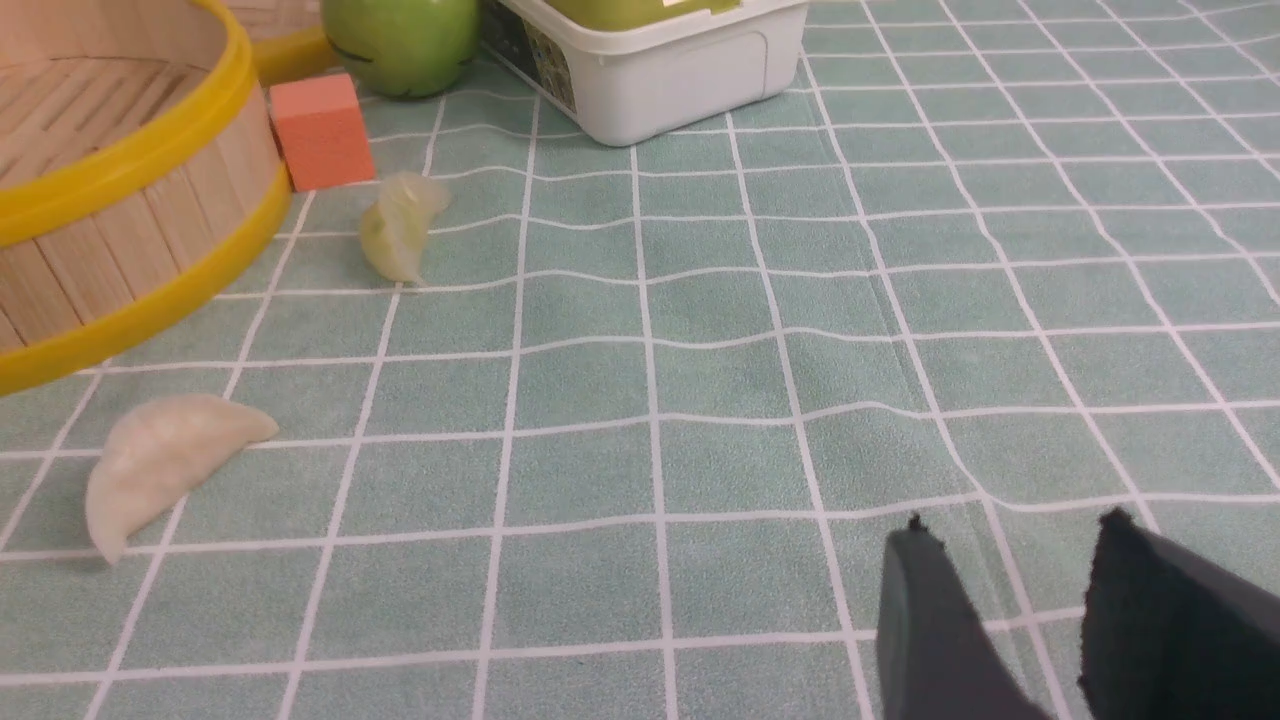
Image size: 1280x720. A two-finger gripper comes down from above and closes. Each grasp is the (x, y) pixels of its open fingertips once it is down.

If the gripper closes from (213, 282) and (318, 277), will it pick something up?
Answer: No

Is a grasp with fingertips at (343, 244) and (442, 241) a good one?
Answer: Yes

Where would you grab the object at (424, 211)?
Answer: [[346, 227], [451, 233]]

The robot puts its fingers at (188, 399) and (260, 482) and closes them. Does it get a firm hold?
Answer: Yes

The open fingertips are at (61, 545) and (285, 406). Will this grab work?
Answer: Yes

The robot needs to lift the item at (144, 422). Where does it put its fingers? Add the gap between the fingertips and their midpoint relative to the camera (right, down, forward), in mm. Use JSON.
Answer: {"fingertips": [[42, 556], [299, 397]], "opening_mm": 83, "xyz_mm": [-146, 29, 278]}

